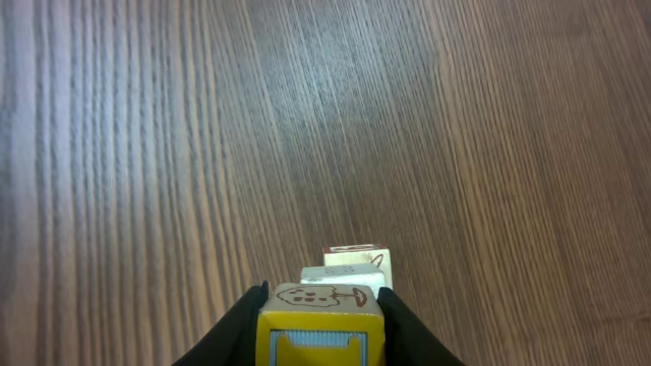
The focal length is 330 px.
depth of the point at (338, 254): 15.6 centimeters
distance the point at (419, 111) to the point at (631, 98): 12.7 centimeters
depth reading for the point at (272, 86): 18.4 centimeters
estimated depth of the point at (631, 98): 19.3 centimeters
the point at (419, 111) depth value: 18.6 centimeters
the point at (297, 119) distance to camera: 18.3 centimeters
